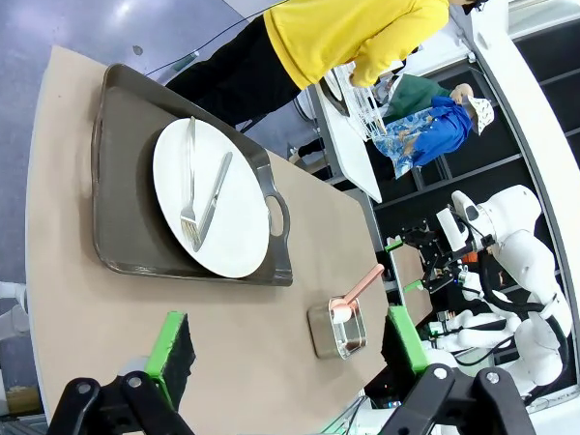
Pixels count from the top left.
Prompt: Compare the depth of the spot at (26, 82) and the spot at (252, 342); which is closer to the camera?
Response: the spot at (252, 342)

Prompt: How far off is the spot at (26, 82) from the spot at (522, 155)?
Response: 4.661 meters

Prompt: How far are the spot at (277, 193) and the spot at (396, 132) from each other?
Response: 1.608 meters

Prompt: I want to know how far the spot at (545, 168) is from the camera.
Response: 3.350 meters

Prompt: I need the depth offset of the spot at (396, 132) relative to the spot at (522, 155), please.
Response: -1.525 meters

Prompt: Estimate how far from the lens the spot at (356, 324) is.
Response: 0.791 meters

